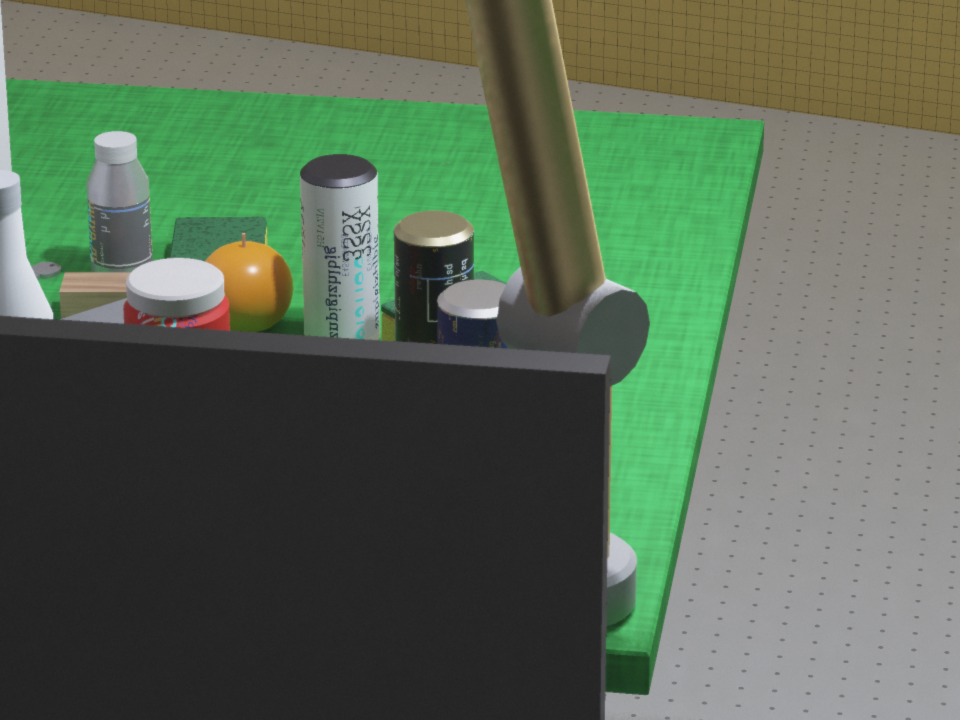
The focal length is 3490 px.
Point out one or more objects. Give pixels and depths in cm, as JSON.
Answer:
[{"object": "can", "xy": [340, 247], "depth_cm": 239.6}]

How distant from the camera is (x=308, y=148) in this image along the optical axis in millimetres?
2776

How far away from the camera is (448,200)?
268.2 cm

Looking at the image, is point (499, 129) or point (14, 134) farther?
point (14, 134)

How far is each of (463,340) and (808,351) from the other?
239.7cm

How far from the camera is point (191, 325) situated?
7.143 ft

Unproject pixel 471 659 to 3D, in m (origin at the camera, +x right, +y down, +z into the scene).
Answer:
(-0.004, 0.145, 1.695)

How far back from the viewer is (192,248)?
254.0cm

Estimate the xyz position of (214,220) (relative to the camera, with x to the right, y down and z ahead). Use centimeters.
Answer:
(-19.7, -10.3, 258.6)

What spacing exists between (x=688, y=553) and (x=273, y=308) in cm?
169.3

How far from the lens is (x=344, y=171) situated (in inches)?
94.12

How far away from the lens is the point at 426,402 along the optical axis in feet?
5.371

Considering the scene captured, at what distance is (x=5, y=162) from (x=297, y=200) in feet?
1.018

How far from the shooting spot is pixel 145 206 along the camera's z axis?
2.526 m

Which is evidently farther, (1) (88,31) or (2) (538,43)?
(1) (88,31)

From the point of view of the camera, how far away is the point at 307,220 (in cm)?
239.9

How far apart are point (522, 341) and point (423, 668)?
0.376 m
